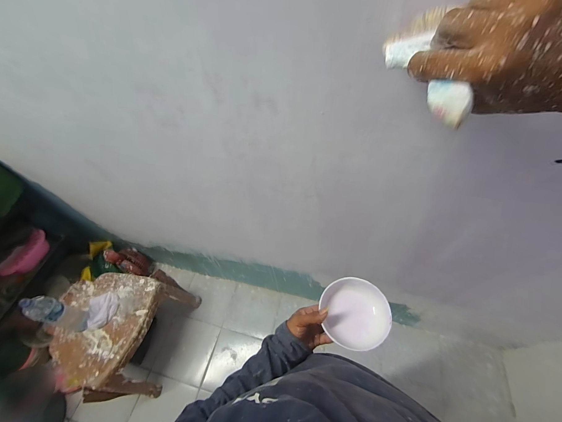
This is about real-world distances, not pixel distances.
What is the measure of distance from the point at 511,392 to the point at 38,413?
2.344m

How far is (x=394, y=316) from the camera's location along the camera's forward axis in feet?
4.520

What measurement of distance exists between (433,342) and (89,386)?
5.375 feet

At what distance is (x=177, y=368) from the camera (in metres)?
1.377

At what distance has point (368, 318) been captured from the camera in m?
0.519

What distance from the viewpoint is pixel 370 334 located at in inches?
19.43

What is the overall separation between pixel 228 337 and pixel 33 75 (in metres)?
1.436

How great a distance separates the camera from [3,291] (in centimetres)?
110.1

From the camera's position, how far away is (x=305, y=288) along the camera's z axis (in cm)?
129.8

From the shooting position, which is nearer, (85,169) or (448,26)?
(448,26)

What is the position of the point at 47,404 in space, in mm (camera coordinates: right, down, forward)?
(-1185, 982, 1254)

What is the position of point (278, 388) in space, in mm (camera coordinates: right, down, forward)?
(-2, 202, 280)

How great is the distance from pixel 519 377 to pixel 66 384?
2298mm

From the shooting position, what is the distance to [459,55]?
0.190 metres

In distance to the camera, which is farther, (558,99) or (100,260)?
(100,260)

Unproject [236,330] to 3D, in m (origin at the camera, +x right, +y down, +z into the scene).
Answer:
(-0.264, 0.717, 1.482)

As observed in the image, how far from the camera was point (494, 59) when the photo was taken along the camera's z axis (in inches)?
6.90

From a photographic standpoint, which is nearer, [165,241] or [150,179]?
[150,179]

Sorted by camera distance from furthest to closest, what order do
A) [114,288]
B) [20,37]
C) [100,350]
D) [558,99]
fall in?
[114,288], [100,350], [20,37], [558,99]

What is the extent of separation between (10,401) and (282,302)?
136.7cm

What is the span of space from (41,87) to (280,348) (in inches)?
43.70

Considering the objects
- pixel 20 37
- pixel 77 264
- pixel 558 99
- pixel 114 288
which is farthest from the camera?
pixel 77 264

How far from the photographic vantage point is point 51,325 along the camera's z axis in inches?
43.85
